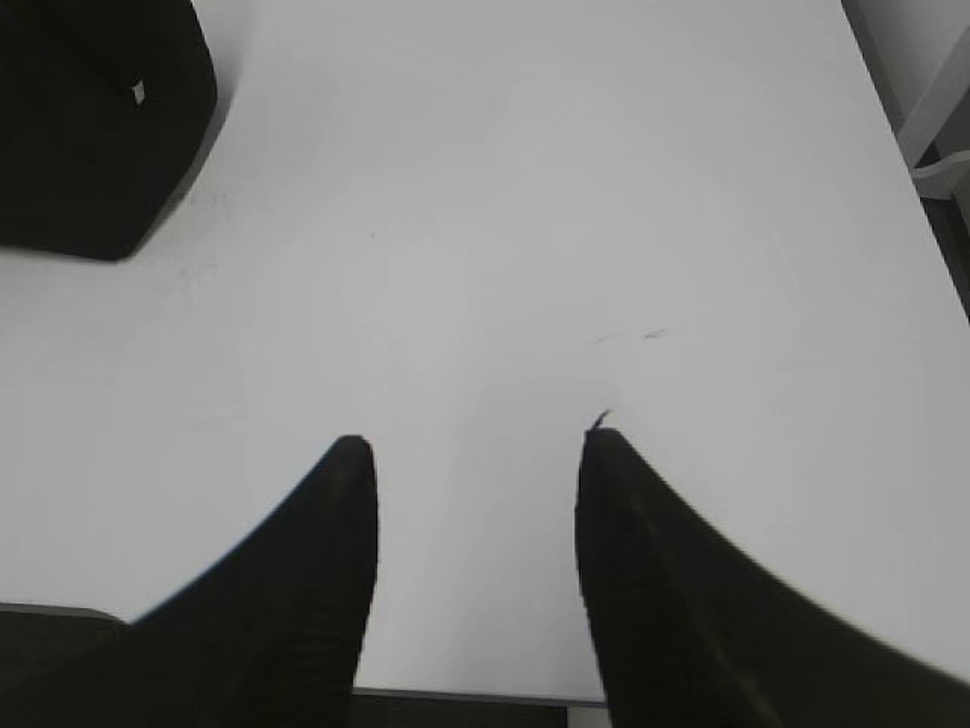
[request] Which horizontal and vertical shift centers the end effector on the bag at column 99, row 120?
A. right 18.8 cm; up 1.5 cm B. left 18.8 cm; up 1.5 cm
[reply] B
[request] How much more must the gripper move forward for its fingers to be level with the bag at column 99, row 120?
A. 29.9 cm B. 63.7 cm
[reply] A
